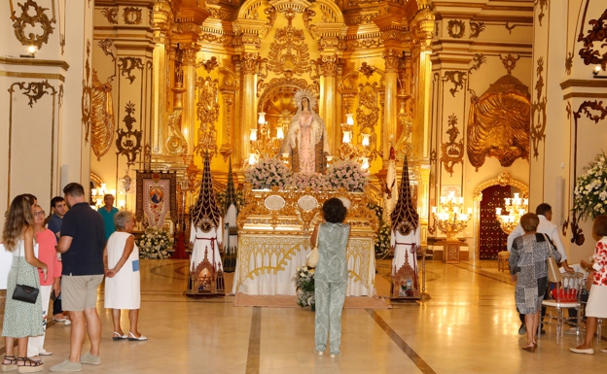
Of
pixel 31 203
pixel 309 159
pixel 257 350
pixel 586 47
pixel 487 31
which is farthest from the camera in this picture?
pixel 487 31

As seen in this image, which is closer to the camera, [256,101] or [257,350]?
[257,350]

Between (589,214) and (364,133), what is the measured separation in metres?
14.1

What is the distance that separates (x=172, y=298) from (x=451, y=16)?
12.6m

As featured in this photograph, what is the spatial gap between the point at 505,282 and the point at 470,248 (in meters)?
5.52

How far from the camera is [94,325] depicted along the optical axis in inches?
324

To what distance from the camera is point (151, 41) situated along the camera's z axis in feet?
73.3

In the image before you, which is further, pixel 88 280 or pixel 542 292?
pixel 542 292

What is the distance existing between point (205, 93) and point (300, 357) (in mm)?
18417

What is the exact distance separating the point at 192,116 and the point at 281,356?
678 inches

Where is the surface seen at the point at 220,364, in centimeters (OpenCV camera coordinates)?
(-88, 188, 836)

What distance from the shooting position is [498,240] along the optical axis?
22.6 meters

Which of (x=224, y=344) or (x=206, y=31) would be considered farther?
(x=206, y=31)

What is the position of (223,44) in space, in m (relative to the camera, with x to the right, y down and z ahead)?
(-2.71, -4.83, 26.81)

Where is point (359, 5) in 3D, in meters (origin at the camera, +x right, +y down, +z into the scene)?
(1.89, -6.14, 26.78)

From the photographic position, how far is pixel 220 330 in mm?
10406

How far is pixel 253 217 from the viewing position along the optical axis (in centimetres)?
1373

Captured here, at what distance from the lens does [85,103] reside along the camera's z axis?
1395cm

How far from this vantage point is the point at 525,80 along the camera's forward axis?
2225cm

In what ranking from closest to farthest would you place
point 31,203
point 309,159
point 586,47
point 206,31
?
point 31,203 → point 586,47 → point 309,159 → point 206,31

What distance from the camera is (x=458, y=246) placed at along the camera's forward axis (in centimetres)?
2156

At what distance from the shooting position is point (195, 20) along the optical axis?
2488cm

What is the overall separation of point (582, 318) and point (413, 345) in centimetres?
281
